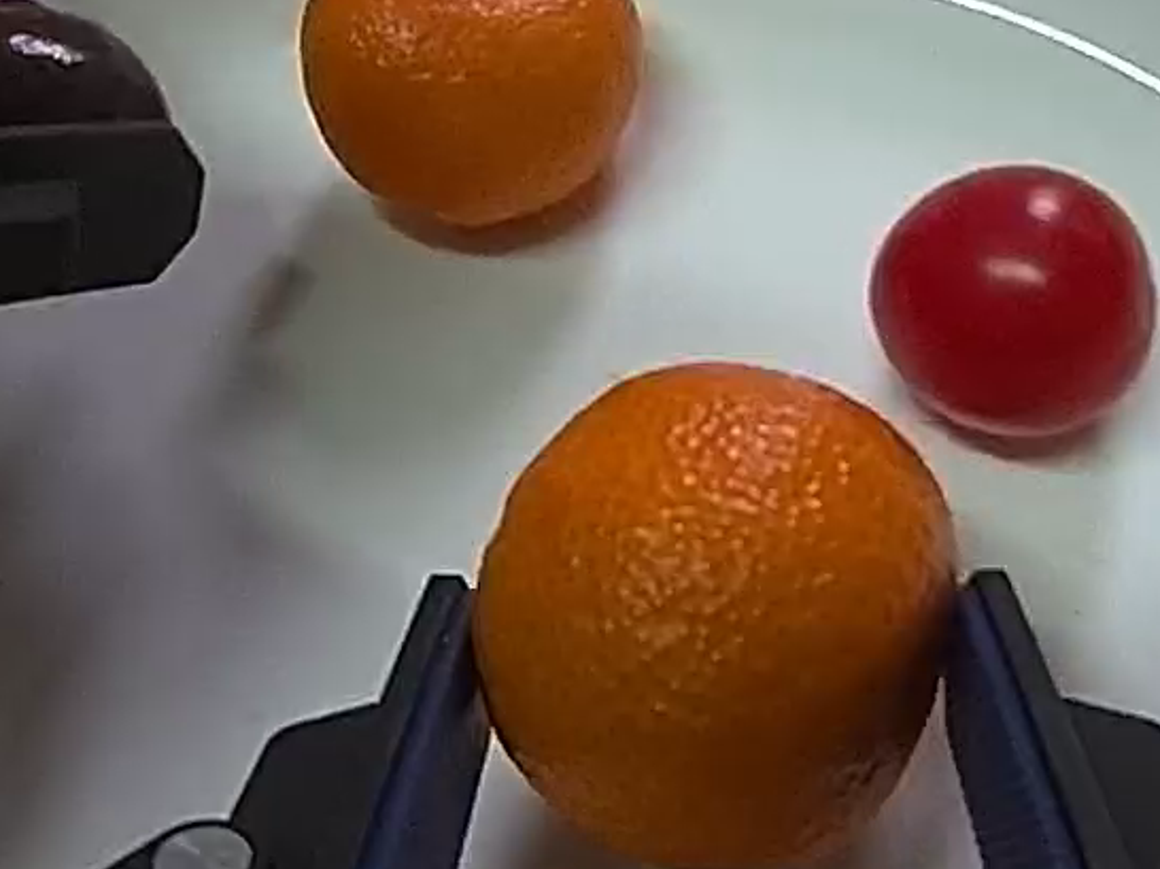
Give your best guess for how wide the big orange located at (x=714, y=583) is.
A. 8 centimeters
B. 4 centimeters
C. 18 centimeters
B.
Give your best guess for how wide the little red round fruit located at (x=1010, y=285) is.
3 centimeters
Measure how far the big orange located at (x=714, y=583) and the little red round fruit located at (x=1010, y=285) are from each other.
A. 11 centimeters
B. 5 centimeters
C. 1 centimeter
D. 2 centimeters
B.
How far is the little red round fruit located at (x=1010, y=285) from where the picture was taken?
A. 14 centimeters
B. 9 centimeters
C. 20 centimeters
A.
